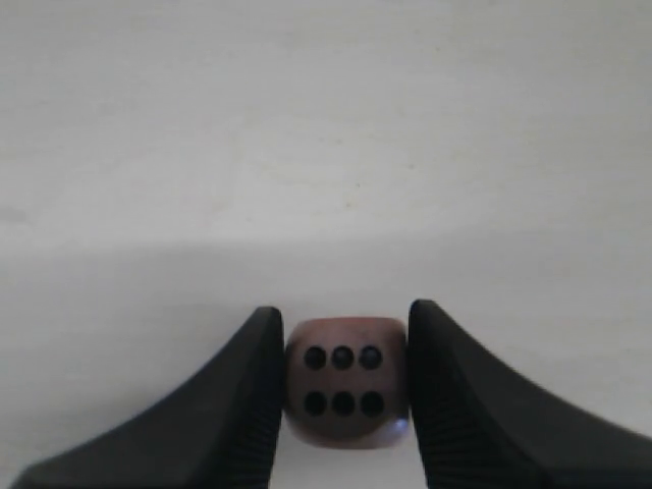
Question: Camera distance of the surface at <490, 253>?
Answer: 22.7 cm.

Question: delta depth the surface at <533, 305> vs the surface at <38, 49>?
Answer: 4.2 cm.

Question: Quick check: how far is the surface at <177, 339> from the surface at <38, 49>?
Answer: 12.0 cm.

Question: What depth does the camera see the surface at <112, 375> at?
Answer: 18.7 cm.

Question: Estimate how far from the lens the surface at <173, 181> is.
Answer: 19.6 cm.

